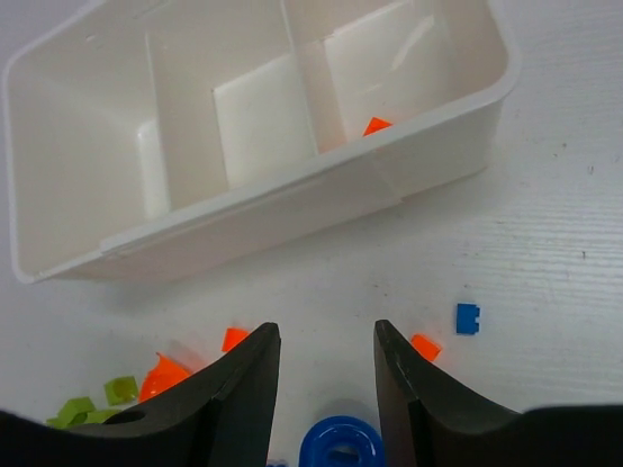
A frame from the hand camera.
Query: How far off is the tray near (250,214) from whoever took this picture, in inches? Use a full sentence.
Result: From where the picture was taken, the tray near (250,214) is about 8.3 inches away.
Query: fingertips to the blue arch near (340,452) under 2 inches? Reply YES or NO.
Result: NO
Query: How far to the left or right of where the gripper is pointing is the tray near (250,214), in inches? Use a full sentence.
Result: The sideways correction needed to align the end effector with the tray near (250,214) is 1.5 inches left.
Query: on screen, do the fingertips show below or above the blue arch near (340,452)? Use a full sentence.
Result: In the picture, the fingertips are above the blue arch near (340,452).
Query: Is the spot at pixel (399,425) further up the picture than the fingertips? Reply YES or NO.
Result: NO.
